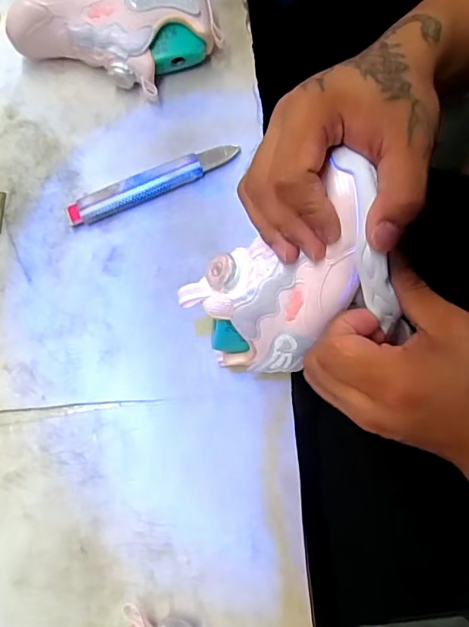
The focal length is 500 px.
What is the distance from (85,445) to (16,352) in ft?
0.321

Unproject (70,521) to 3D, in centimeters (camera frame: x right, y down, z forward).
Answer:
(-12.4, 15.7, 39.3)

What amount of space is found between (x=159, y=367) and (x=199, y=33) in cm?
31.0

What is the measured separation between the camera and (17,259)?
45.0 centimetres

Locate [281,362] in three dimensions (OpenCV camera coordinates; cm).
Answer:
(3.5, 3.6, 36.9)

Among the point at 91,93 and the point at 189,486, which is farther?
the point at 91,93

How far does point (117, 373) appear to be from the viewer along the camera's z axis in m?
0.417

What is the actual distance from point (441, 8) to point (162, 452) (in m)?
0.364

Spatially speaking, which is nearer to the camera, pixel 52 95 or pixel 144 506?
pixel 144 506

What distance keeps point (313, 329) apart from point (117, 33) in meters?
0.326

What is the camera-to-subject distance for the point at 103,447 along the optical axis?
1.325ft

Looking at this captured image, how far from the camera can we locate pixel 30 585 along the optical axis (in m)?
0.384

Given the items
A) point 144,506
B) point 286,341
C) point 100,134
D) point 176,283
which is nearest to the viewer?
point 286,341

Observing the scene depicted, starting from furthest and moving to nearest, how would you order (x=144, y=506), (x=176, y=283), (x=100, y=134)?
1. (x=100, y=134)
2. (x=176, y=283)
3. (x=144, y=506)

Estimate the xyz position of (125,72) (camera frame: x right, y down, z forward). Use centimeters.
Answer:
(-10.0, -22.3, 45.9)

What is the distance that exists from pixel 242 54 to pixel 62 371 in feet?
1.146

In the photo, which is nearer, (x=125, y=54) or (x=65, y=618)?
(x=65, y=618)

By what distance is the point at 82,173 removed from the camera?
0.467 metres

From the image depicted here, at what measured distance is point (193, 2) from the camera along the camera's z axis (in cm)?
44.6

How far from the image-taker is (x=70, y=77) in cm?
49.1

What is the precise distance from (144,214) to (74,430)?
0.192m

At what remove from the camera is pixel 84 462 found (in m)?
0.402

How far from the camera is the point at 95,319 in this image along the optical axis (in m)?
0.432
